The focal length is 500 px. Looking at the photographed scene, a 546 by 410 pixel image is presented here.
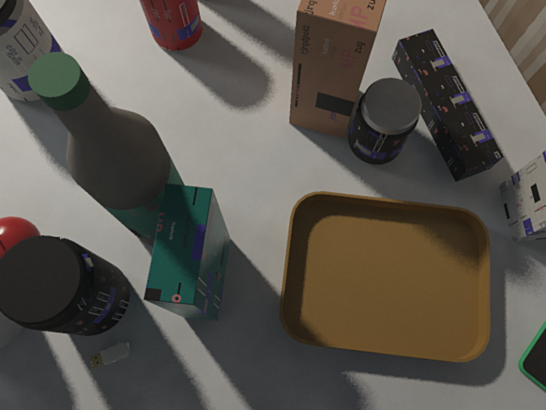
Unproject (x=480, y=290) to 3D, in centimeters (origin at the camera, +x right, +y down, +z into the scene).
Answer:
(23.0, 9.5, 54.6)

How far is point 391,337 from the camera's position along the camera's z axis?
538 mm

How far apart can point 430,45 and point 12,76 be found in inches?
19.19

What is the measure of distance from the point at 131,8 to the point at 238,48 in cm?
15.5

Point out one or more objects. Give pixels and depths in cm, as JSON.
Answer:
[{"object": "jar", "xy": [59, 287], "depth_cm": 41.8}, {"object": "tray", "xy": [387, 277], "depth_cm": 55.7}, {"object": "bottle", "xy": [106, 146], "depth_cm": 35.5}]

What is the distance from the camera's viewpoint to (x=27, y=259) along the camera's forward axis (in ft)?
1.395

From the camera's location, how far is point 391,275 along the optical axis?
0.557m

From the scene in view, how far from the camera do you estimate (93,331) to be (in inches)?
19.99

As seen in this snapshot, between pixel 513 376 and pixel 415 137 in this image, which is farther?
pixel 415 137

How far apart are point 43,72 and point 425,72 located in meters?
0.441

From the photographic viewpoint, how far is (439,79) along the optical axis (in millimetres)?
588

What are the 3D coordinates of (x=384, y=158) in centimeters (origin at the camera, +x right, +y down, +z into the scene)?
(13.0, -5.4, 57.4)

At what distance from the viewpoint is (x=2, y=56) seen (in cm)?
53.2

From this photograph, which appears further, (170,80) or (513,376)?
(170,80)

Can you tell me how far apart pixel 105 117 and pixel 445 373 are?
0.428 metres

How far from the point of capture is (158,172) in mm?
404

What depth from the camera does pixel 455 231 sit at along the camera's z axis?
57.2 centimetres
